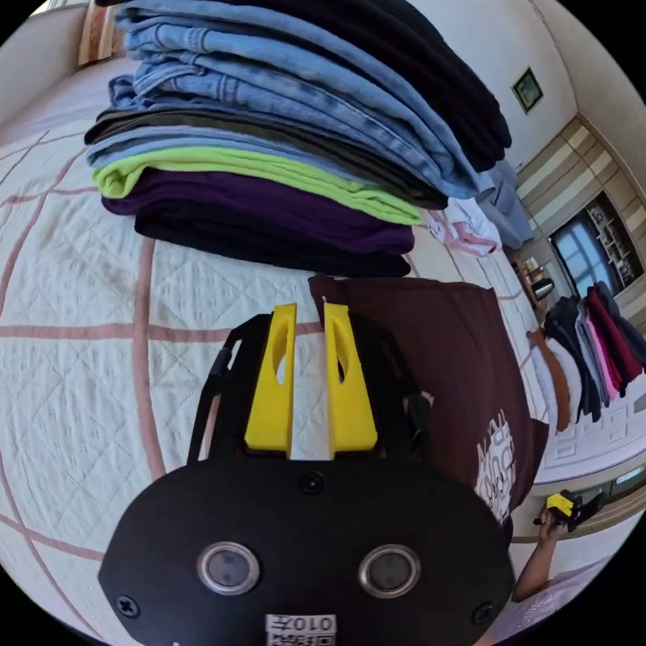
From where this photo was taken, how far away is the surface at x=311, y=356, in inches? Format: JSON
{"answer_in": 9.6}
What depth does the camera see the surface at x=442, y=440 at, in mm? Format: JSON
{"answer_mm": 272}
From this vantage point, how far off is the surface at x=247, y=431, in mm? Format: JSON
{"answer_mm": 64}
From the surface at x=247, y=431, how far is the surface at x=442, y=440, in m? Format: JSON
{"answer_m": 0.313}
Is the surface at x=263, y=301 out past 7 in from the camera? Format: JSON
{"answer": true}
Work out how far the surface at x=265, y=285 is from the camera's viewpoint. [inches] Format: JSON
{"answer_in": 9.9}
